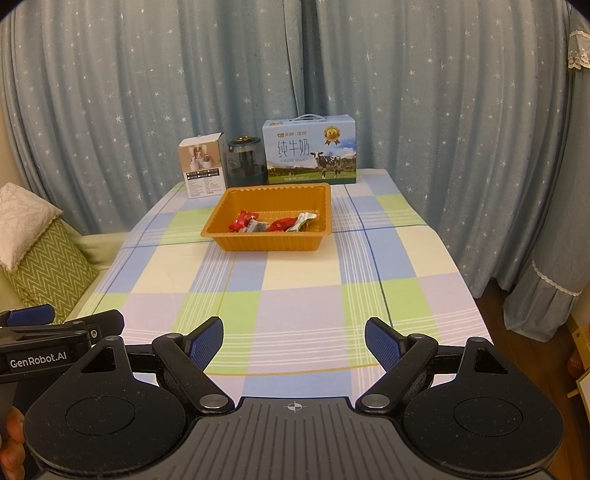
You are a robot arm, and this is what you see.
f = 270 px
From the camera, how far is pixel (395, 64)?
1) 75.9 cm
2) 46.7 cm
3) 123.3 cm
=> 1
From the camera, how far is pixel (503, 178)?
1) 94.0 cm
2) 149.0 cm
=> 1
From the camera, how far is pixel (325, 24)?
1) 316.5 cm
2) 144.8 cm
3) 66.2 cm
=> 3
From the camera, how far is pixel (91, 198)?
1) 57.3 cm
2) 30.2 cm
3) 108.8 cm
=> 3
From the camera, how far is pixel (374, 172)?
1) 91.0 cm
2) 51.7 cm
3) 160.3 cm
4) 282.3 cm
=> 1
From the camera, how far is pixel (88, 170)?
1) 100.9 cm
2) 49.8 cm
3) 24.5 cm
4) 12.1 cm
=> 1
